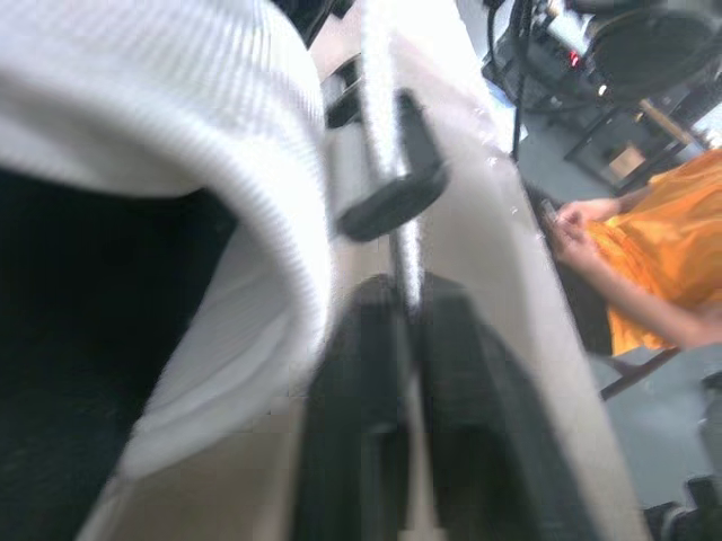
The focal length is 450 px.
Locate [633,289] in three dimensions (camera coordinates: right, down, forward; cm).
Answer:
(51.0, 4.0, 84.1)

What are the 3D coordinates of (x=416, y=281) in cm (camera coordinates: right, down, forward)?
(0.9, 0.2, 7.8)

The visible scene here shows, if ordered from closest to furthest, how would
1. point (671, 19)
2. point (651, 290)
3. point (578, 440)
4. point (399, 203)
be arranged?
point (399, 203)
point (578, 440)
point (671, 19)
point (651, 290)

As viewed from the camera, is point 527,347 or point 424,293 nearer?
point 424,293

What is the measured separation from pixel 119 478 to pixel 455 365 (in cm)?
5.5

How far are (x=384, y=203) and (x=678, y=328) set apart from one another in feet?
3.144

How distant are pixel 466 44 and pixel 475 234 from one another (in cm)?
35.6

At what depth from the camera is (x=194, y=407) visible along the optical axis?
6.8 centimetres

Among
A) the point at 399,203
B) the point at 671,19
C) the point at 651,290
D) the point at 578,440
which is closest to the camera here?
the point at 399,203

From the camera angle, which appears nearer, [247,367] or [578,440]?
[247,367]

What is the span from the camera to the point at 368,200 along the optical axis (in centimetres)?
6.5

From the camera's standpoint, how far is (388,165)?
0.066 meters

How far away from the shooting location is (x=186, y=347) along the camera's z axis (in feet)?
0.252

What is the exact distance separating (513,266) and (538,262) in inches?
1.07

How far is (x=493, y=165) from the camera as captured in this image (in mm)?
273

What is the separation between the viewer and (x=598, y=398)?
0.175m

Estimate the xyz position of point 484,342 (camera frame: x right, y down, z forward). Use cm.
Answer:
(1.8, 1.1, 6.8)

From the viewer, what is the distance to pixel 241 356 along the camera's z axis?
0.225 ft

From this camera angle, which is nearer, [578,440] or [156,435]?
[156,435]

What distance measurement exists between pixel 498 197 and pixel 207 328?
0.202 meters

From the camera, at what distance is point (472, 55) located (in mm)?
442

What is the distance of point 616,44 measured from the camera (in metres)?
0.231
